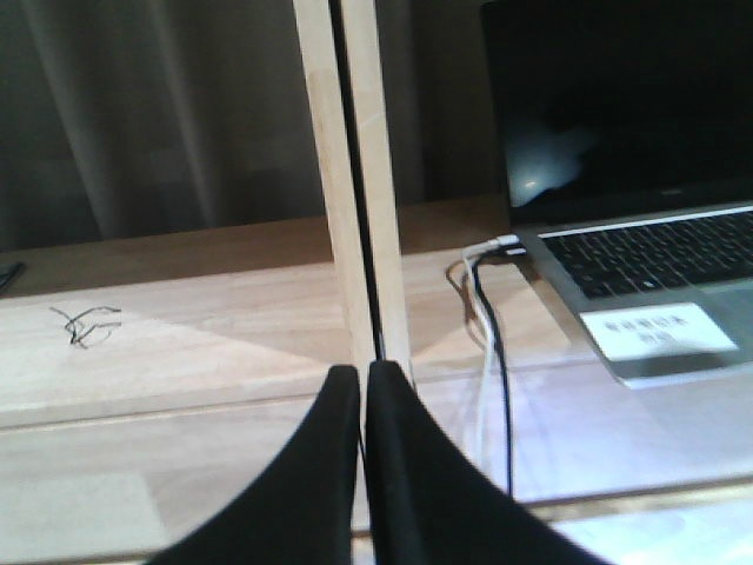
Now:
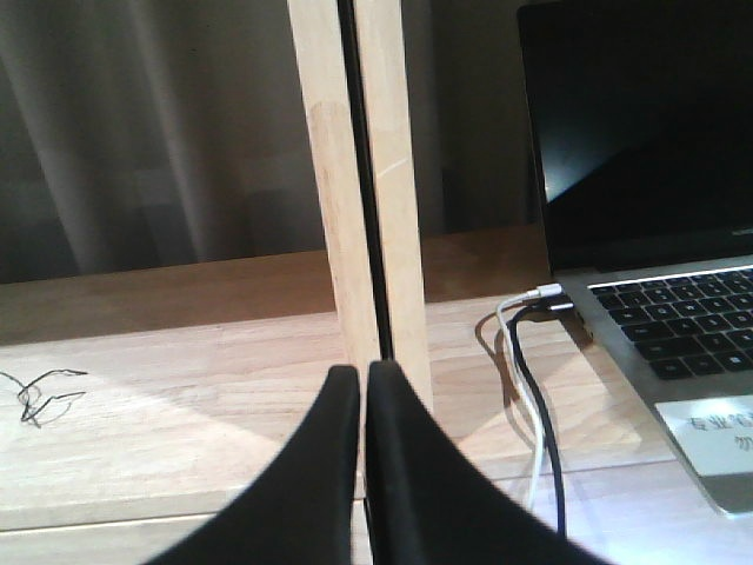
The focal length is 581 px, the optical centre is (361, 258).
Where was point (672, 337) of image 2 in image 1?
[602, 270]
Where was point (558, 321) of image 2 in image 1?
[512, 264]
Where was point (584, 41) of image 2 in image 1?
[536, 33]
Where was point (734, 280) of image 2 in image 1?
[659, 229]
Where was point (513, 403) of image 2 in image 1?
[472, 321]
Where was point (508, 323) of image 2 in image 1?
[472, 265]
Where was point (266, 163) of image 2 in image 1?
[267, 143]
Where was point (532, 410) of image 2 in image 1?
[486, 325]
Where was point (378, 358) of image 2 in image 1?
[362, 272]
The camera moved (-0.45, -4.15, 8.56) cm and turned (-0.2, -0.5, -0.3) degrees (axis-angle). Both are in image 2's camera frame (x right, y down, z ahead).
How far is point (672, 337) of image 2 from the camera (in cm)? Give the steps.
Match in image 1: (602, 270)
Lens distortion: small
Without the rotation = (602, 270) rotated by (0.2, 0.5, 0.3) degrees = (608, 269)
Parallax in y = 269 − 337 = -68 px
Pixels from centre = 269 − 258 = 11 px
Depth = (focal length × move down − pixels from centre × move ahead) / parallax = (581 × (-4.15) − 11 × 8.56) / (-68) = (-2411.15 − 94.16) / (-68) = -2505.31 / (-68) = 36.8 cm
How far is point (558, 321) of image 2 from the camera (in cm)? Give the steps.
Match in image 1: (512, 264)
Lens distortion: small
Without the rotation = (512, 264) rotated by (0.2, 0.5, 0.3) degrees = (517, 263)
Parallax in y = 263 − 321 = -58 px
Pixels from centre = 263 − 258 = 5 px
Depth = (focal length × move down − pixels from centre × move ahead) / parallax = (581 × (-4.15) − 5 × 8.56) / (-58) = (-2411.15 − 42.8) / (-58) = -2453.95 / (-58) = 42.3 cm
